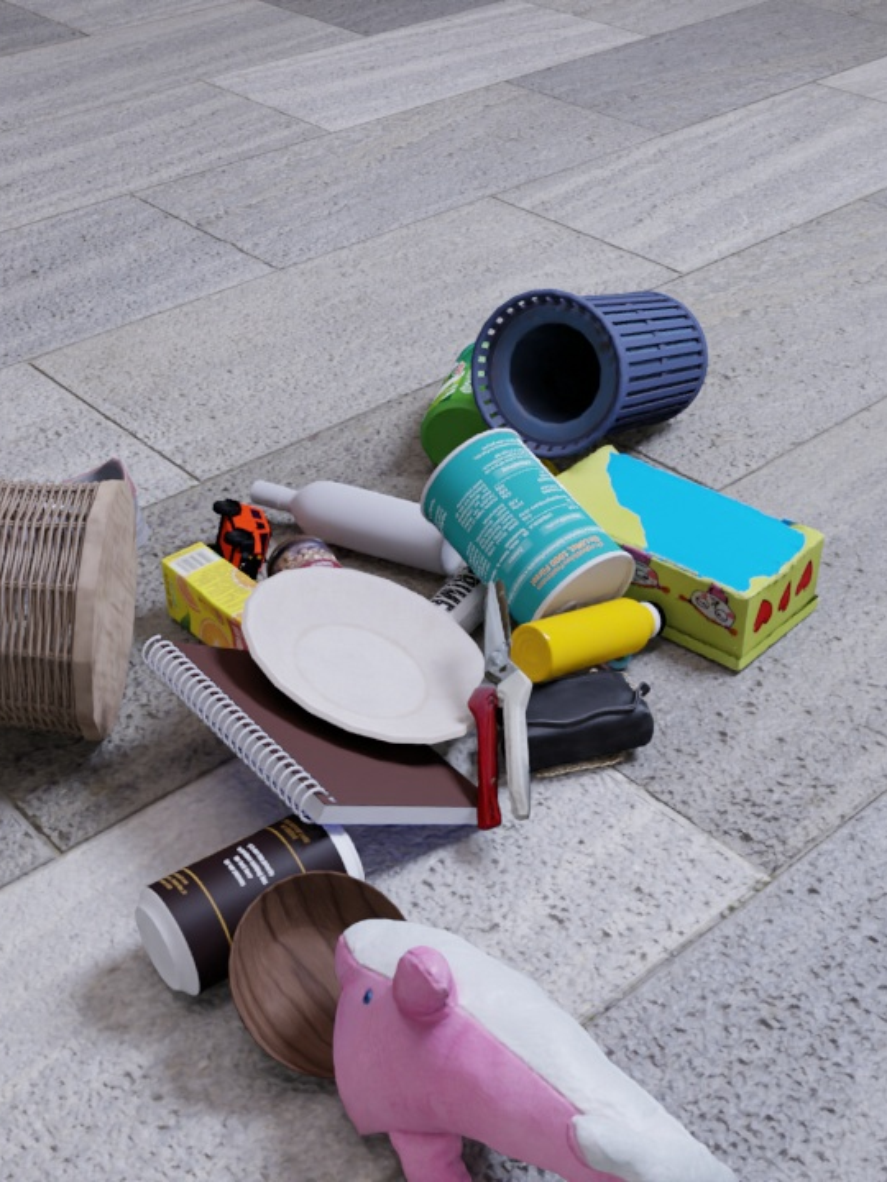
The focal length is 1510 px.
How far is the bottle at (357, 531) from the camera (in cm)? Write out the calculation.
Endpoints: (250, 496), (458, 554)
Physical size ≈ 18.4 cm
Size in pixels = sqrt((458 - 250)^2 + (554 - 496)^2) = 216 px
Distance = focal length * physical size / size in pixels = 1510 * 18.4 / 216 = 128.6 cm
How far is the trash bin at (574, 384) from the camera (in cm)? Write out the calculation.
Endpoints: (469, 365), (709, 365)
Physical size ≈ 21.4 cm
Size in pixels = 709 - 469 = 240 px
Distance = focal length * physical size / size in pixels = 1510 * 21.4 / 240 = 134.6 cm
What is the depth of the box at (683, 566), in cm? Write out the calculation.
Endpoints: (558, 480), (817, 585)
Physical size ≈ 22.7 cm
Size in pixels = sqrt((817 - 558)^2 + (585 - 480)^2) = 279 px
Distance = focal length * physical size / size in pixels = 1510 * 22.7 / 279 = 122.9 cm
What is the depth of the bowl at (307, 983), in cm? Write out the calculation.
Endpoints: (348, 875), (268, 1056)
Physical size ≈ 11.6 cm
Size in pixels = sqrt((348 - 268)^2 + (1056 - 875)^2) = 198 px
Distance = focal length * physical size / size in pixels = 1510 * 11.6 / 198 = 88.5 cm
